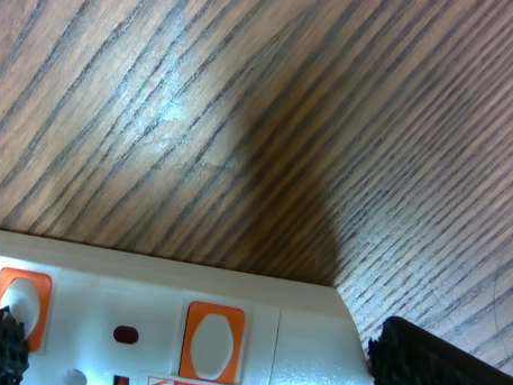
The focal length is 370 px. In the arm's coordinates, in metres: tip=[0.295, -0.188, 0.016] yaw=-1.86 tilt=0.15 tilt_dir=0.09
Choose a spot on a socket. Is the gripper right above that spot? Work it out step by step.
Socket: pixel (298, 327)
Spot straight below the gripper: (204, 329)
Offset right in the picture ≈ 0.025 m
Offset up in the picture ≈ 0.000 m
Picture right, in the arm's axes = (cos(yaw), sin(yaw)) = (cos(-1.86), sin(-1.86)) = (-0.285, -0.958)
Picture up, in the arm's axes = (-sin(yaw), cos(yaw)) = (0.958, -0.285)
Move = offset right × picture right + offset up × picture up = 0.025 × (-0.285, -0.958) + 0.000 × (0.958, -0.285) = (-0.007, -0.024) m
New position = tip + move = (0.295, -0.188) + (-0.007, -0.024) = (0.288, -0.212) m
Distance to move = √((-0.007)² + (-0.024)²) = 0.025 m
Lined up (within 0.02 m)? 0.025 ≥ 0.02, so no
